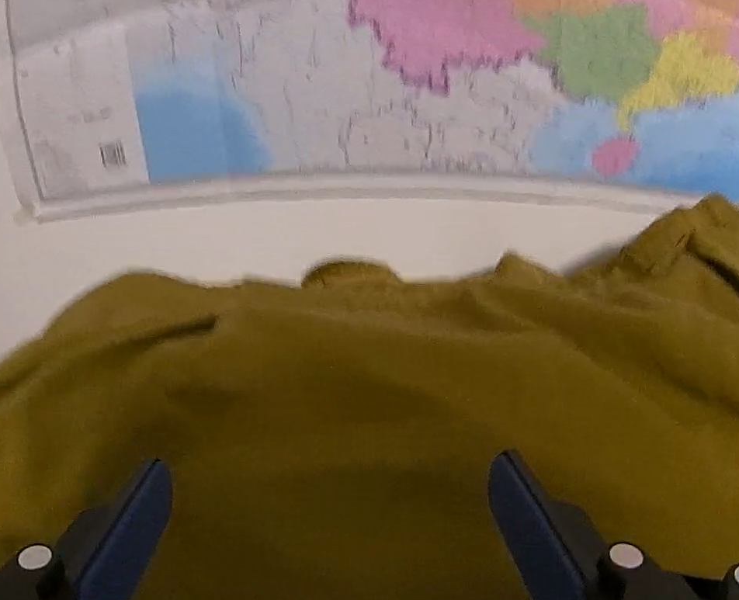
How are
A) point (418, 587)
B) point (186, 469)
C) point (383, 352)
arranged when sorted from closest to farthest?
point (418, 587)
point (186, 469)
point (383, 352)

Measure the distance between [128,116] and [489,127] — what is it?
28.0cm

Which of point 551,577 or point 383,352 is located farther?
point 383,352

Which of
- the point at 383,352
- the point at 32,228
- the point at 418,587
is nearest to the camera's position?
the point at 418,587

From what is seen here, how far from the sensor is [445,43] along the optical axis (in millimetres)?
290

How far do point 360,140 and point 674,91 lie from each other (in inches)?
9.52

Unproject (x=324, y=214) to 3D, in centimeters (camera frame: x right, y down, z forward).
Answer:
(-3.3, -6.6, 36.1)

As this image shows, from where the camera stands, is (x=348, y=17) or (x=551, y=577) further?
(x=348, y=17)

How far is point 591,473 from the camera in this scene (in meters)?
0.143

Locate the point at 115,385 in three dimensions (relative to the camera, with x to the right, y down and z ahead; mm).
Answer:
(-96, 31, 161)

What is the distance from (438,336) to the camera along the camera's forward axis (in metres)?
0.188

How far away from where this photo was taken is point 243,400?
165mm

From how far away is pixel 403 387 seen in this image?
0.549 ft

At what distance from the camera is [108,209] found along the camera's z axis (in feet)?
1.242

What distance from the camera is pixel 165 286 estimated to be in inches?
10.75

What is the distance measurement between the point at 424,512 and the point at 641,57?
327 mm

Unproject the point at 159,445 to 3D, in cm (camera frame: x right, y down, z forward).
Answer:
(-7.2, 5.0, 14.9)

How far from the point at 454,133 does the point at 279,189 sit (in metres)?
0.138

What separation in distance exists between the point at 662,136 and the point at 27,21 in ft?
1.740

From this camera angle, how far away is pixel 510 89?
29.9 centimetres

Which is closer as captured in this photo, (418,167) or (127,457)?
(127,457)

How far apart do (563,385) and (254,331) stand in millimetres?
123

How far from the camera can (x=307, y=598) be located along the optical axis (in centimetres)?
11.8
